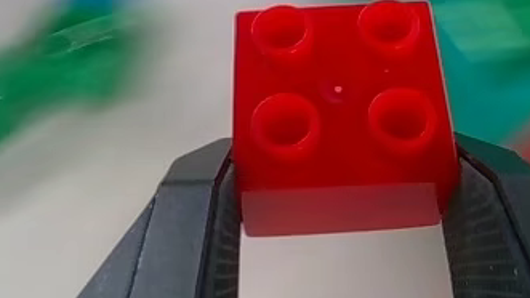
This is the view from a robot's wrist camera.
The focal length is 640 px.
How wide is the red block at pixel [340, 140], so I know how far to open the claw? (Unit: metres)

Around 0.031 m, I'd say.

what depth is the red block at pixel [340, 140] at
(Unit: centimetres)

Somewhere near 8.9 cm.

